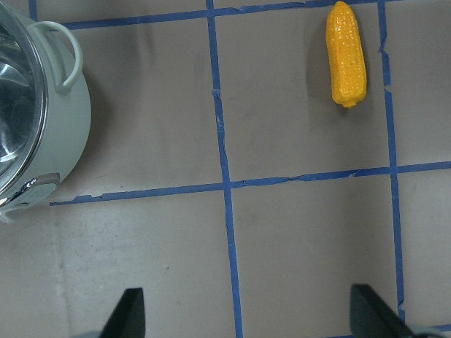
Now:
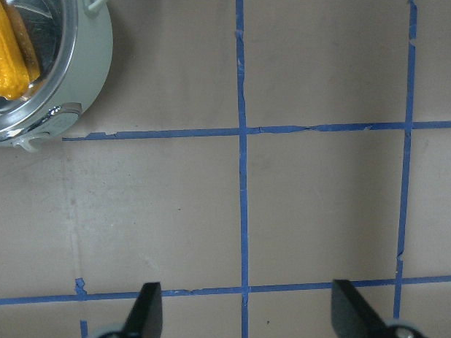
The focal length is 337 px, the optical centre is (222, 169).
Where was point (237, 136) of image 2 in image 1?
[222, 191]
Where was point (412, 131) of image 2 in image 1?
[398, 175]
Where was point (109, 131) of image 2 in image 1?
[94, 193]
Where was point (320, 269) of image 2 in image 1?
[318, 323]
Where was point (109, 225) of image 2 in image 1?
[98, 288]
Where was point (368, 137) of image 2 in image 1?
[354, 184]
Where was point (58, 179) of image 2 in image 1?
[46, 244]
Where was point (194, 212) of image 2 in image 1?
[183, 270]
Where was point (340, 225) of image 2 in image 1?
[334, 276]
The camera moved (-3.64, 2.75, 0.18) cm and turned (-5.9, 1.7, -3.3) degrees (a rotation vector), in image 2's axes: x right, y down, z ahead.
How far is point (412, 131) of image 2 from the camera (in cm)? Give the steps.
Same point in image 1: (398, 175)
Lens distortion: small
Without the rotation = (398, 175) rotated by (5.9, -1.7, 3.3) degrees = (386, 150)
Disparity in x = 386 - 412 = -26 px
Pixels from centre = 386 - 222 = 164 px
Depth = (focal length * move right - pixels from centre * move ahead) / disparity = (337 * (-3.64) - 164 * 0.18) / (-26) = (-1226.68 - 29.52) / (-26) = -1256.2 / (-26) = 48.3 cm
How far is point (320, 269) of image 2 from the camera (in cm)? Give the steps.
Same point in image 1: (318, 323)
Lens distortion: small
Without the rotation = (318, 323) rotated by (5.9, -1.7, 3.3) degrees = (296, 287)
Disparity in x = 296 - 320 = -24 px
Pixels from centre = 296 - 222 = 74 px
Depth = (focal length * move right - pixels from centre * move ahead) / disparity = (337 * (-3.64) - 74 * 0.18) / (-24) = (-1226.68 - 13.32) / (-24) = -1240 / (-24) = 51.7 cm
